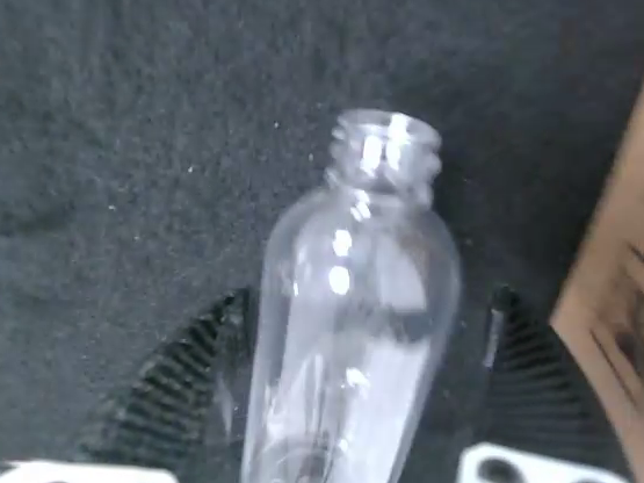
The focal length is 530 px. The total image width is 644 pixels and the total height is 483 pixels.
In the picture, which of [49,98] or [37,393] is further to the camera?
[37,393]

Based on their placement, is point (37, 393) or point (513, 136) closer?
point (513, 136)

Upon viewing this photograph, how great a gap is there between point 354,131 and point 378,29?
0.02 meters

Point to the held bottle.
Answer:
[353, 312]

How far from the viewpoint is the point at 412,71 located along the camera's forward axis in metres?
0.10

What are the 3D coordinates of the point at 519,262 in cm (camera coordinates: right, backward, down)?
(4.6, -12.6, 0.5)

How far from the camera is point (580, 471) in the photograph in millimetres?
78

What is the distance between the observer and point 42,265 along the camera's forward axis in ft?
0.45

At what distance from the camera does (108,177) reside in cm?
12.1

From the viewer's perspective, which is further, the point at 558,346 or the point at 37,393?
the point at 37,393

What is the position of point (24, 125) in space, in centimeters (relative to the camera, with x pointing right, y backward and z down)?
(-6.7, -11.7, -2.6)

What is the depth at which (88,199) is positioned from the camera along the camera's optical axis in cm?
12.5

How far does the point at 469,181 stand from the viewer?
116mm

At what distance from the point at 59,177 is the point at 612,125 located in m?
0.12

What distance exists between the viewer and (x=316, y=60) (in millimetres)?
106

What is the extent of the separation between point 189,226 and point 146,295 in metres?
0.03

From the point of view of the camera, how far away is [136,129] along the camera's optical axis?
0.377 ft
